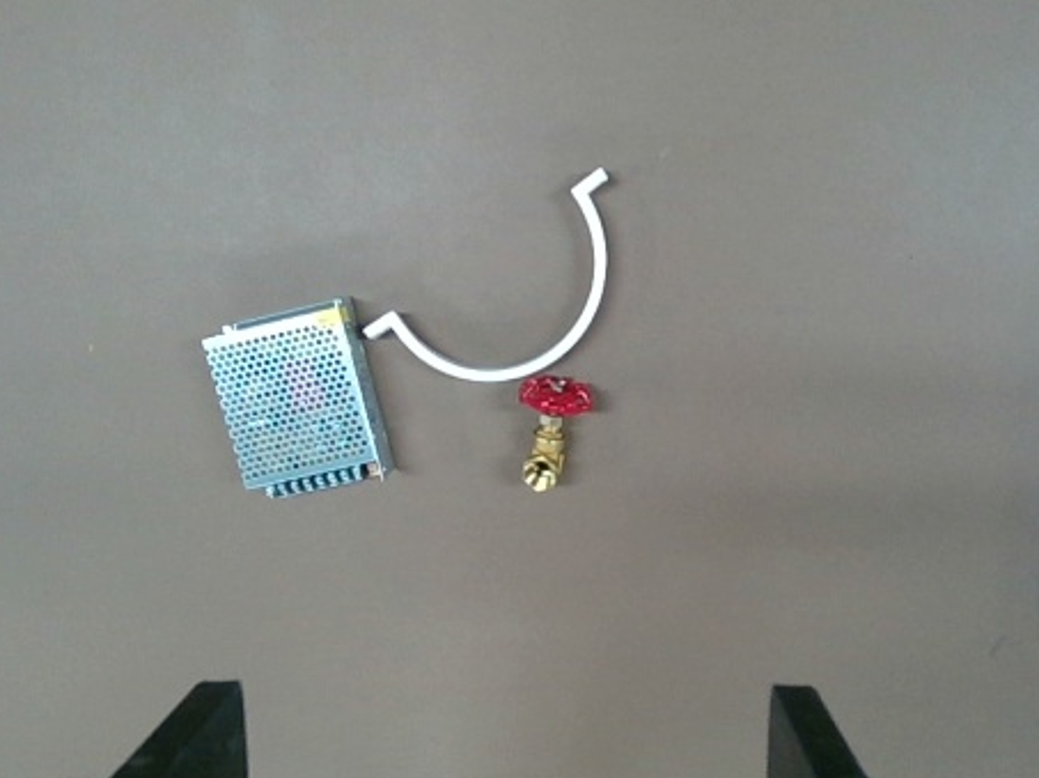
Operator: Give your best guess for how wide the perforated metal box is. Give it in cm.
Robot: 10.3 centimeters.
Operator: The red-handled brass valve near (558,398) is how far from the perforated metal box near (292,377)? Give it in cm.
Robot: 18.2 centimeters.
Operator: what depth is the red-handled brass valve at
Give it in cm.
Robot: 60.3 centimeters.
